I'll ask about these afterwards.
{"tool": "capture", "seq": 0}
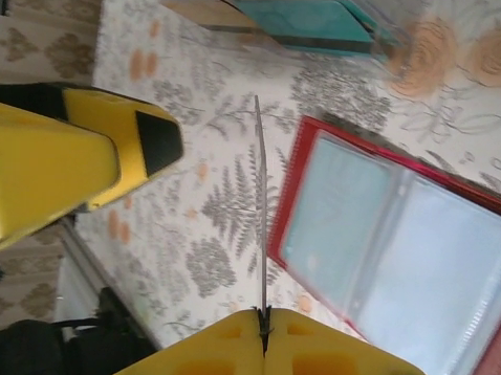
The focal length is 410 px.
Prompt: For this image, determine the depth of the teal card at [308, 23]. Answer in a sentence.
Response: The camera is separated from the teal card at [308, 23] by 22.3 cm.

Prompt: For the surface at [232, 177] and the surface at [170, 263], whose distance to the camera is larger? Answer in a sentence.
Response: Out of the surface at [232, 177] and the surface at [170, 263], the one further from the camera is the surface at [170, 263].

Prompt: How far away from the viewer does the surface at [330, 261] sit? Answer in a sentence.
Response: The distance from the camera to the surface at [330, 261] is 24.6 cm.

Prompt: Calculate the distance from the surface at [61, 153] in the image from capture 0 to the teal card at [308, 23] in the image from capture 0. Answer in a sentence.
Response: In the real scene, the surface at [61, 153] in the image from capture 0 and the teal card at [308, 23] in the image from capture 0 are separated by 15.8 cm, point to point.

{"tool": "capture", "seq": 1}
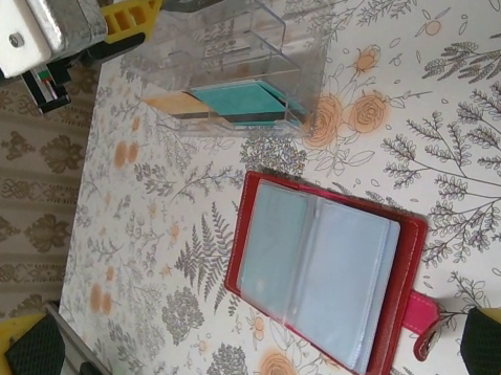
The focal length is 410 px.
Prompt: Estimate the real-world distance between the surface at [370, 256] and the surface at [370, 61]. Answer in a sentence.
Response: A straight line from the surface at [370, 256] to the surface at [370, 61] would be 13.1 cm long.

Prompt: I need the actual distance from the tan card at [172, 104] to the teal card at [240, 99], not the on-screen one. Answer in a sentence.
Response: The tan card at [172, 104] and the teal card at [240, 99] are 11.2 cm apart.

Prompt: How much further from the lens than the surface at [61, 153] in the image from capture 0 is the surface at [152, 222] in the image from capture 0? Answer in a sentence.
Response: The depth of the surface at [152, 222] in the image from capture 0 exceeds that of the surface at [61, 153] in the image from capture 0 by 32.8 cm.

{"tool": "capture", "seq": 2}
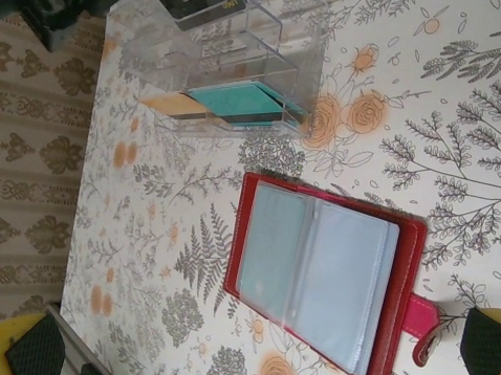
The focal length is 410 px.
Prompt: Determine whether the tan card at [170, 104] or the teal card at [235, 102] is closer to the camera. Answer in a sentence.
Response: Comparing how far the tan card at [170, 104] and the teal card at [235, 102] are from the camera, the nearer is the teal card.

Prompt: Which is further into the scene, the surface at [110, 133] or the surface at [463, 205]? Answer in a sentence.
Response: Depth comparison of the surface at [110, 133] and the surface at [463, 205]: the farther is the surface at [110, 133].

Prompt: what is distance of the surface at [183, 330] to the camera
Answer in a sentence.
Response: The range from the camera to the surface at [183, 330] is 40.4 cm.

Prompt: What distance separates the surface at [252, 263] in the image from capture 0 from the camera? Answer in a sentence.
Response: Seen from the camera, the surface at [252, 263] in the image from capture 0 lies at a depth of 31.4 cm.

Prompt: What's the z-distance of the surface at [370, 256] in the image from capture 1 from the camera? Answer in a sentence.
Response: The distance between the lens and the surface at [370, 256] in the image from capture 1 is 24.7 cm.

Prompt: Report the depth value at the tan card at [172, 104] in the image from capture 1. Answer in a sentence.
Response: Along the camera's viewing axis, the tan card at [172, 104] in the image from capture 1 is 40.5 cm out.

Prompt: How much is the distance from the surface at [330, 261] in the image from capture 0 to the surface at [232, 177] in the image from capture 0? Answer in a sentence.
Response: The distance from the surface at [330, 261] in the image from capture 0 to the surface at [232, 177] in the image from capture 0 is 12.0 cm.

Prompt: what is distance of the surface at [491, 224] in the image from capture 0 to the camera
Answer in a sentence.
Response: From the lens, the surface at [491, 224] in the image from capture 0 is about 17.4 cm away.

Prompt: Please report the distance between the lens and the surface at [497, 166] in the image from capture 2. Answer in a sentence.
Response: Relative to the camera, the surface at [497, 166] in the image from capture 2 sits at a depth of 20.5 cm.

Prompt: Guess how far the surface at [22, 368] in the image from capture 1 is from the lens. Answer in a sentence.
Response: The surface at [22, 368] in the image from capture 1 sits 8.1 cm from the camera.

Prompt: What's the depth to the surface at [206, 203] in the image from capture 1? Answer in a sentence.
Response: The surface at [206, 203] in the image from capture 1 sits 40.2 cm from the camera.

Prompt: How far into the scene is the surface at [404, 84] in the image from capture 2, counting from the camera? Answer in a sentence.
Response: The camera sees the surface at [404, 84] in the image from capture 2 at a depth of 25.0 cm.

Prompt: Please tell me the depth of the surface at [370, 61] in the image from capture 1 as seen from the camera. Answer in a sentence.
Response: The camera sees the surface at [370, 61] in the image from capture 1 at a depth of 27.6 cm.

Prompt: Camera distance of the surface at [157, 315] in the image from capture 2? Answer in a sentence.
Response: The surface at [157, 315] in the image from capture 2 is at a depth of 44.5 cm.

